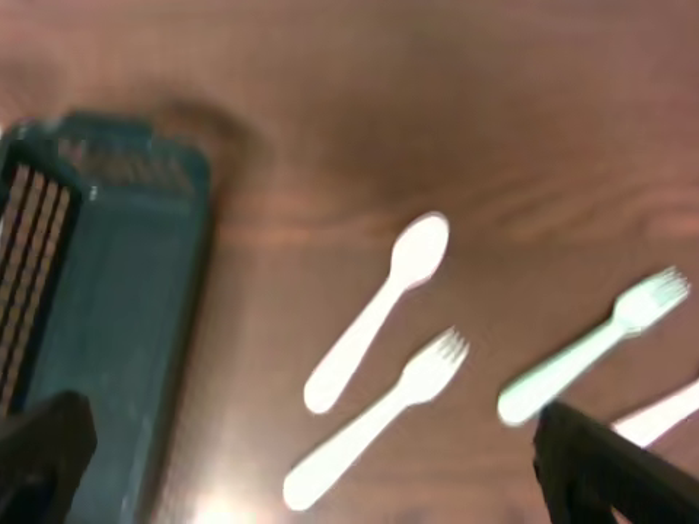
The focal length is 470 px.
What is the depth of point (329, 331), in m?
0.34
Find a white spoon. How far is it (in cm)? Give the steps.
Location: (420, 248)
Edges: (316, 412), (441, 214)
Size in pixels = √((441 − 316)² + (412 − 214)²) = 234 px
Real size ≈ 17.0 cm
Depth = focal length × real size ÷ size in pixels = 470 × 17.0 ÷ 234 = 34.1 cm
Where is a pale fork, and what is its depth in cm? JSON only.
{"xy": [656, 296], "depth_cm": 34.4}
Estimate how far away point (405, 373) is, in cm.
33.5
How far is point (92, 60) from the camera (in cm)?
38.2
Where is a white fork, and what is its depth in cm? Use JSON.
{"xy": [433, 366], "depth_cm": 33.6}
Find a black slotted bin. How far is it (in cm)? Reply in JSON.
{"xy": [67, 315], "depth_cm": 34.1}
